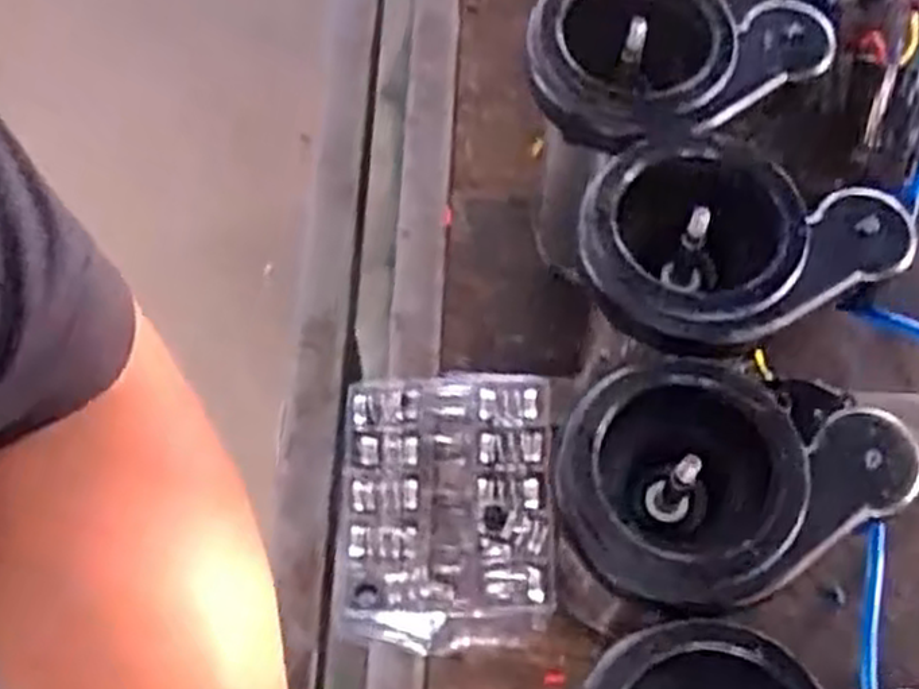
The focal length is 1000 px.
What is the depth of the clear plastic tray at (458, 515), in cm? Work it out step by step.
Endpoints: (446, 374), (446, 656)
Real size ≈ 17.8 cm
Apparent size = 656 - 374 = 282 px
Depth = focal length × real size / apparent size = 1000 × 17.8 / 282 = 63.1 cm
